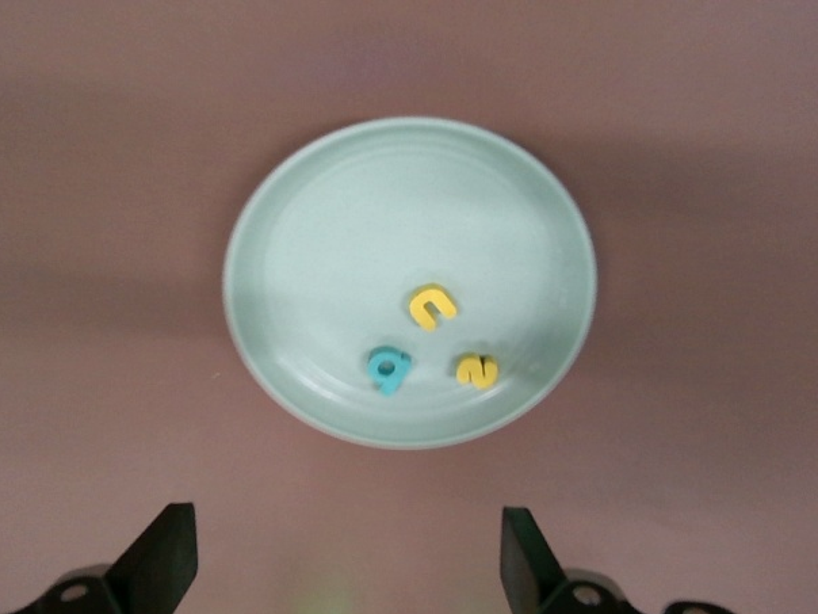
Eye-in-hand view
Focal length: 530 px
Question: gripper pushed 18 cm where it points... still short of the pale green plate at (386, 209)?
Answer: No

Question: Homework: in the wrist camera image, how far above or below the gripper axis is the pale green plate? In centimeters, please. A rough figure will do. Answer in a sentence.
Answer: It's 11 cm up.

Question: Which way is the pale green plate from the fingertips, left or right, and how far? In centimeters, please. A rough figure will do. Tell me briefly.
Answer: Just about 1 cm to the right.

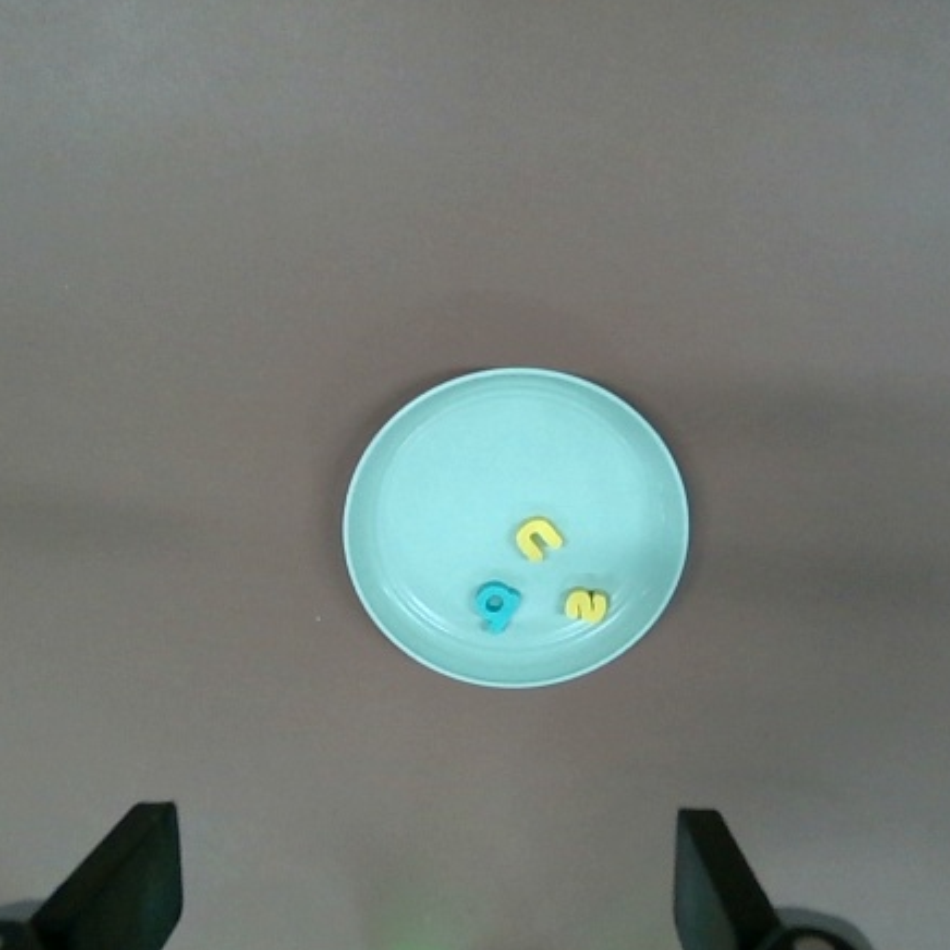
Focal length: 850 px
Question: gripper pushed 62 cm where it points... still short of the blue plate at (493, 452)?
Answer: No

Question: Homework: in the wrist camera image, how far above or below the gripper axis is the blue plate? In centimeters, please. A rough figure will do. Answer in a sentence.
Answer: It's 6 cm up.

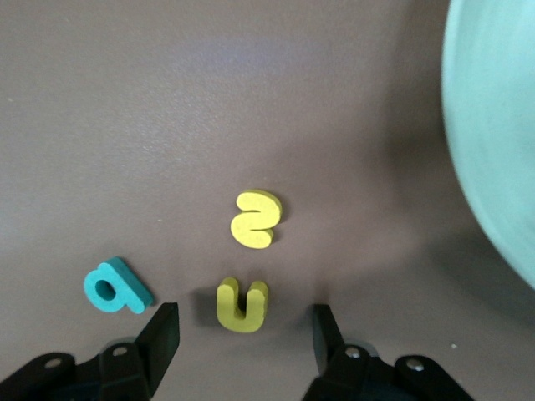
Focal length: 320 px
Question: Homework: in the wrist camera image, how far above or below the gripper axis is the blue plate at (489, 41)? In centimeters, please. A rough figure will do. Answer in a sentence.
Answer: It's 12 cm up.

